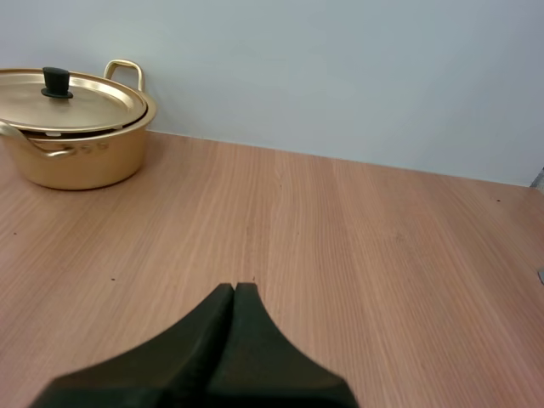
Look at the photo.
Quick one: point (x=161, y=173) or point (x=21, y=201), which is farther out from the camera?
Between point (x=21, y=201) and point (x=161, y=173), the more distant from the lens is point (x=161, y=173).
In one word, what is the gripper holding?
Nothing
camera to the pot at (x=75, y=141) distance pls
Along the camera's viewing axis, the pot at (x=75, y=141) is 28.8 centimeters out.
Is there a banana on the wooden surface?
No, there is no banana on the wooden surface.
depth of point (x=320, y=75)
From the viewpoint of this photo, point (x=320, y=75) is 42.0 centimeters away.
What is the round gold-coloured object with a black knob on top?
a cooking pot with a lid
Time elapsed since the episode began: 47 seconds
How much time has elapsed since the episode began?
47 seconds have elapsed since the episode began.
